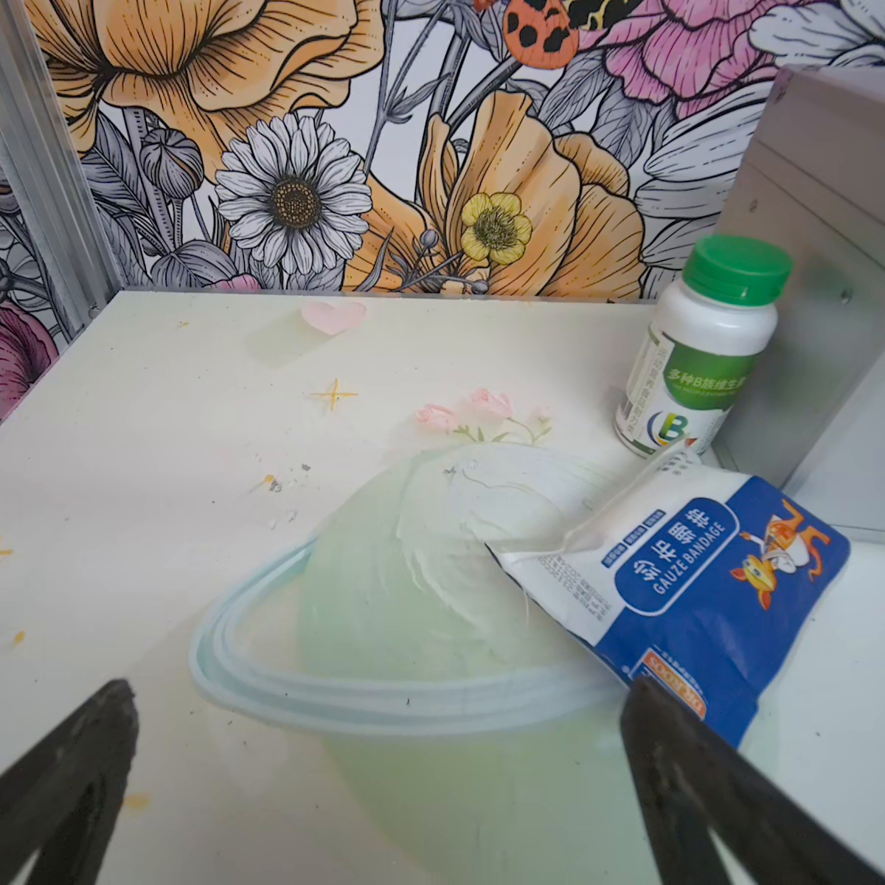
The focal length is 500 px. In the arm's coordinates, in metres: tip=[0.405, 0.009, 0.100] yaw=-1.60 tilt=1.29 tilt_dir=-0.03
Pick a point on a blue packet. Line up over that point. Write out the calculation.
Blue packet: at (688, 582)
Where the gripper would land: (386, 833)
Offset right in the image ≈ 0.117 m
Offset up in the image ≈ 0.067 m
Image right, in the arm's axes = (cos(yaw), sin(yaw)) = (cos(-1.60), sin(-1.60)) = (-0.029, -1.000)
Image up, in the arm's axes = (-sin(yaw), cos(yaw)) = (1.000, -0.029)
Move = offset right × image right + offset up × image up = 0.117 × (-0.029, -1.000) + 0.067 × (1.000, -0.029) = (0.064, -0.119) m
New position = tip + move = (0.405, 0.009) + (0.064, -0.119) = (0.469, -0.110) m
Length of the move = √(0.064² + (-0.119)²) = 0.135 m
Already lined up (within 0.02 m)? 0.135 ≥ 0.02, so no
